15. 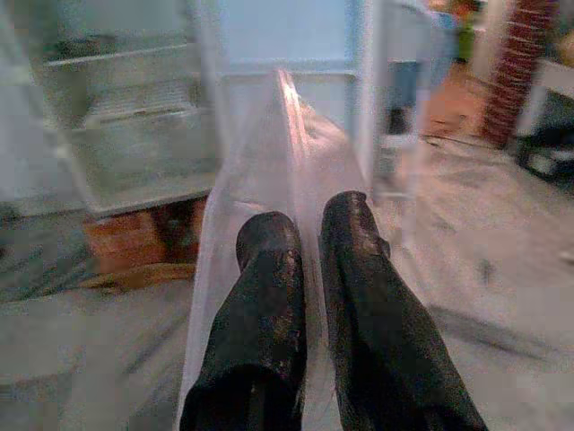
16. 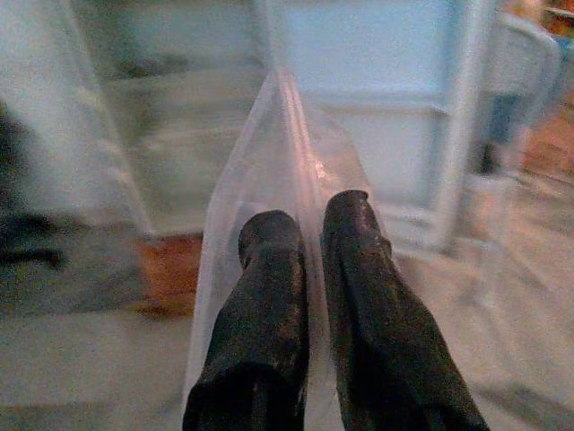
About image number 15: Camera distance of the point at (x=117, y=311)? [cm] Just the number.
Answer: 104.9
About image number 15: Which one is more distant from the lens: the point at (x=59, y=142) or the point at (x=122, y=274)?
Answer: point at (x=122, y=274)
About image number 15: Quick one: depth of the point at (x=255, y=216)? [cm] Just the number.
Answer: 9.6
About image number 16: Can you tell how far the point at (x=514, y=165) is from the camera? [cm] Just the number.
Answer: 85.5
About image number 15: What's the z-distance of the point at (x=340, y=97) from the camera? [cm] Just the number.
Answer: 81.2
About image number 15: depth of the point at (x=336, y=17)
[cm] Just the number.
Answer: 70.9
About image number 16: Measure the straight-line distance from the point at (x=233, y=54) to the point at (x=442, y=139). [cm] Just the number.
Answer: 66.8
